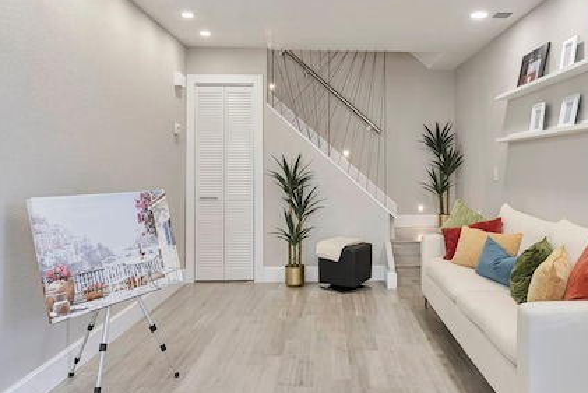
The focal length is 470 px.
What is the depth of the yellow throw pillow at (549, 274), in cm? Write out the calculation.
Edges: (560, 246), (544, 301)
True size ~ 31.9 cm
Size in pixels = sqrt((560 - 544)**2 + (301 - 246)**2) = 57 px
Depth = focal length * true size / size in pixels = 470 * 31.9 / 57 = 263.0 cm
